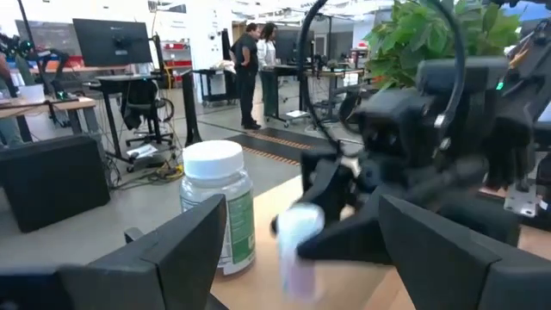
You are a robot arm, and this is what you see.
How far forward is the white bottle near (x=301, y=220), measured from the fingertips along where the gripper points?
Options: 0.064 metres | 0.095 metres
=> 0.064 metres
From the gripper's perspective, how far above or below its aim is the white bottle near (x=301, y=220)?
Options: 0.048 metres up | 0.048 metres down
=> 0.048 metres down
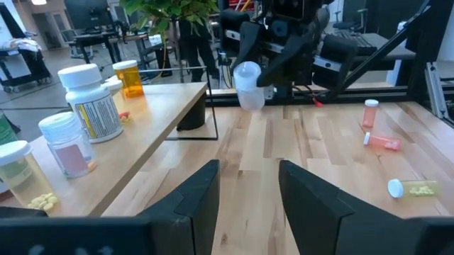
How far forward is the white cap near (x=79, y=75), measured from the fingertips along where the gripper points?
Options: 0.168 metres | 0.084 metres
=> 0.168 metres
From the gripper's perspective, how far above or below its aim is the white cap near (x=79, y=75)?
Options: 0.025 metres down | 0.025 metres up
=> 0.025 metres up
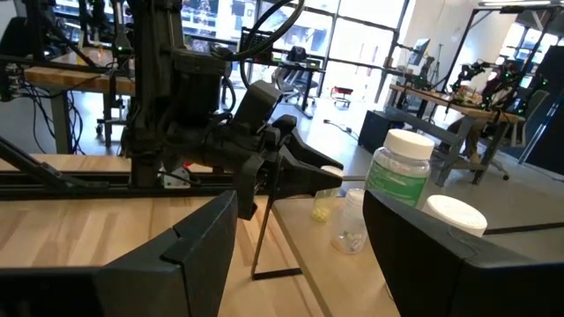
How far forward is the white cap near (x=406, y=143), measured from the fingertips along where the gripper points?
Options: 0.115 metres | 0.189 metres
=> 0.189 metres
